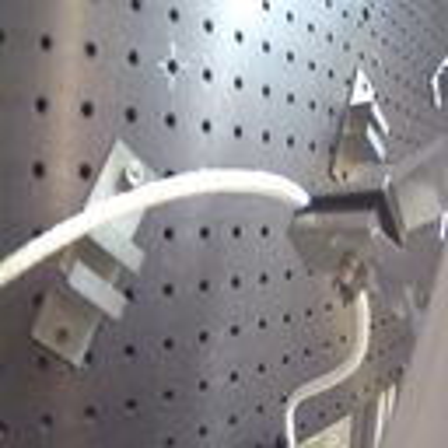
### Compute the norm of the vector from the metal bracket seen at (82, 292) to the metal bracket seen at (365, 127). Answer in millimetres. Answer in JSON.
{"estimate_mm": 243}

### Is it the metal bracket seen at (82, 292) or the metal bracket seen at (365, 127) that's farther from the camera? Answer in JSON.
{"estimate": "metal bracket seen at (365, 127)"}

